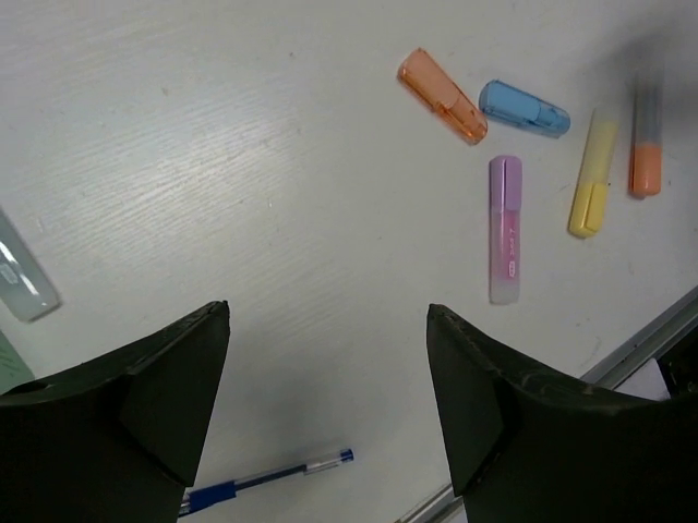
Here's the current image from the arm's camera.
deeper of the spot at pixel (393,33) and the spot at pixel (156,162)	The spot at pixel (393,33)
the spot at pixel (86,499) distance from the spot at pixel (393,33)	34.0 cm
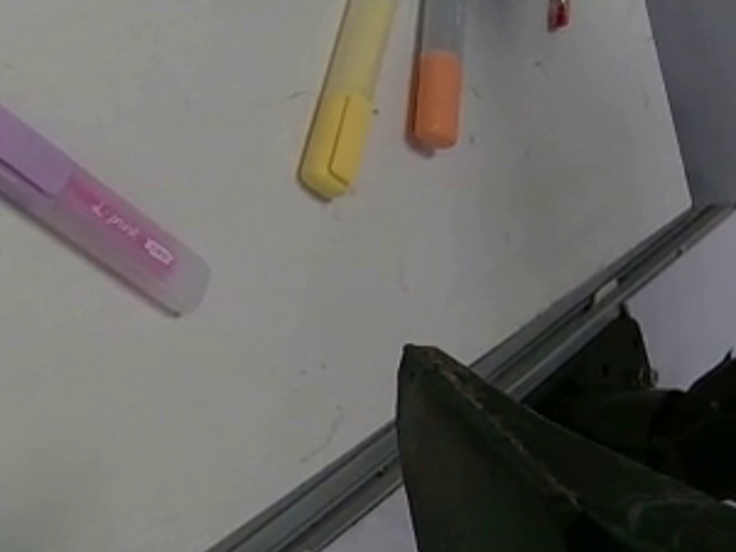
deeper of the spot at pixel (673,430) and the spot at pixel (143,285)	The spot at pixel (673,430)
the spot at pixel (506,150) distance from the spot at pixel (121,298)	26.4 cm
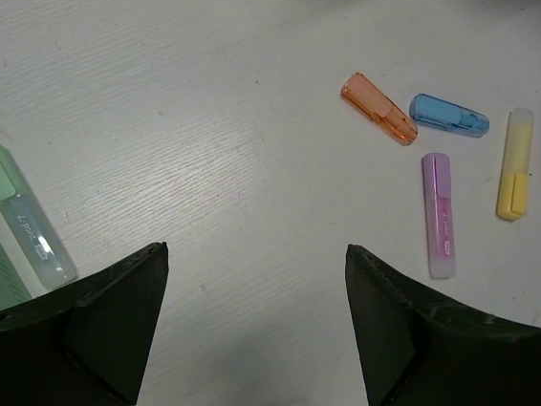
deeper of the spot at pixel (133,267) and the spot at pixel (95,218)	The spot at pixel (95,218)
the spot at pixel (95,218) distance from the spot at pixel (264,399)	20.0 cm
